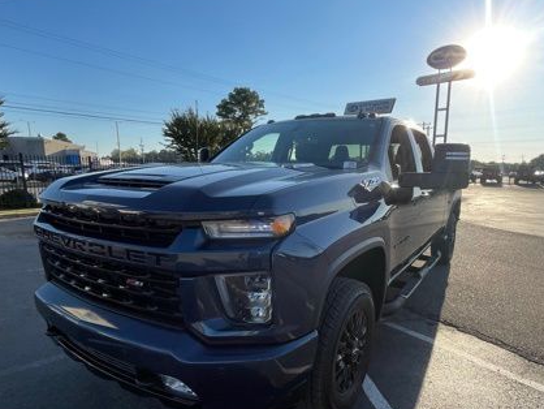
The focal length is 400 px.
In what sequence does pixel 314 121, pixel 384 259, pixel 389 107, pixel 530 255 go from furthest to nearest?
pixel 389 107 → pixel 530 255 → pixel 314 121 → pixel 384 259

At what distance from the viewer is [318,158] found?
3.37 meters

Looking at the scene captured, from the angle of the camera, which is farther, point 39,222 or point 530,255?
point 530,255

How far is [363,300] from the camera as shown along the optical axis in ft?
7.96

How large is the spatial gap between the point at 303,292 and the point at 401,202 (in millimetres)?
1173

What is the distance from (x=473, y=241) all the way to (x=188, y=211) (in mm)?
8561

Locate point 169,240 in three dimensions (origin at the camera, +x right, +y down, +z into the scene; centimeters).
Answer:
(-47, 17, 187)

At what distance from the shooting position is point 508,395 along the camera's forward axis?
2720 millimetres

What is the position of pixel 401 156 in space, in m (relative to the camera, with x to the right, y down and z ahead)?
(1.23, -0.44, 3.69)

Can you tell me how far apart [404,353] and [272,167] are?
209 cm

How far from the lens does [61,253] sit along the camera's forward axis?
2.54 meters

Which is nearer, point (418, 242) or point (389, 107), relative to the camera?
point (418, 242)

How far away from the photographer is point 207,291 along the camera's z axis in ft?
5.84

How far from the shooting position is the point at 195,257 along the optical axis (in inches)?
69.9

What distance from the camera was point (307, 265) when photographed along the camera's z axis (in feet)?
6.28

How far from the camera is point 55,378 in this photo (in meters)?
3.12

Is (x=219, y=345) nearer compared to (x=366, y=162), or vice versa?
(x=219, y=345)

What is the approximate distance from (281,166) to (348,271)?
2.96 feet

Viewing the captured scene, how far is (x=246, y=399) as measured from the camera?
1.78m

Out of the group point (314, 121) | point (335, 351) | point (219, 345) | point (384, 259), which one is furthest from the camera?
point (314, 121)

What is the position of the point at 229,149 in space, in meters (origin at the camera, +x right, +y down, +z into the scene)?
(-0.42, -0.55, 4.16)

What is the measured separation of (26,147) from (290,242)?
95.8 m

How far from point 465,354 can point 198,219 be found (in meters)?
2.91
